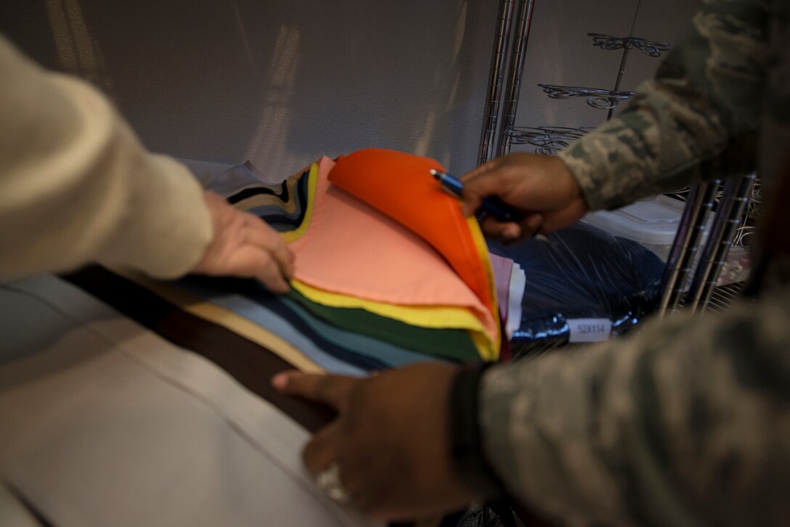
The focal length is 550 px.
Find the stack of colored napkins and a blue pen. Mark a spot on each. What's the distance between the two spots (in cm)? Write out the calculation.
Stack of colored napkins: pixel (369, 265), depth ≈ 64.6 cm
Blue pen: pixel (487, 201), depth ≈ 71.4 cm
Offset in the image plane ≈ 17.2 cm
Depth offset = 71.4 - 64.6 = 6.8 cm
Straight-line distance = sqrt(offset in the image plane^2 + depth offset^2) = sqrt(17.2^2 + 6.8^2) = 18.5 cm
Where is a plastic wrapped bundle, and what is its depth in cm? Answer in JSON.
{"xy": [582, 286], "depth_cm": 85.3}
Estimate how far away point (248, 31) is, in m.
1.13
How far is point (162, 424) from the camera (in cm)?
45.0
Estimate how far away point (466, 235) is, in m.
0.64
